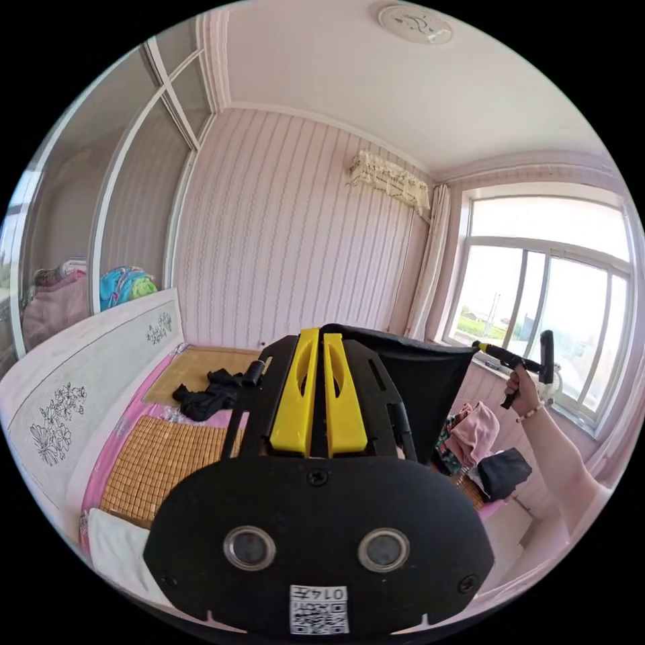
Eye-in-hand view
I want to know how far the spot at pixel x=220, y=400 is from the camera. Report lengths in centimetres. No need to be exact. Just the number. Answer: 102
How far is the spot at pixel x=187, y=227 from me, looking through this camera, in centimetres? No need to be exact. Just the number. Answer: 133
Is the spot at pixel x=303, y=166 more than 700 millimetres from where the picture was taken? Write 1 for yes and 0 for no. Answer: 1
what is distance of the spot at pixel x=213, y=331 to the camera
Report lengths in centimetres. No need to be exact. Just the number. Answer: 170
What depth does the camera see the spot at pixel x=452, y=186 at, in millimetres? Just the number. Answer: 1633
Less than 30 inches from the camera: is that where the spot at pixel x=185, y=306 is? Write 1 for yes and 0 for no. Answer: 0
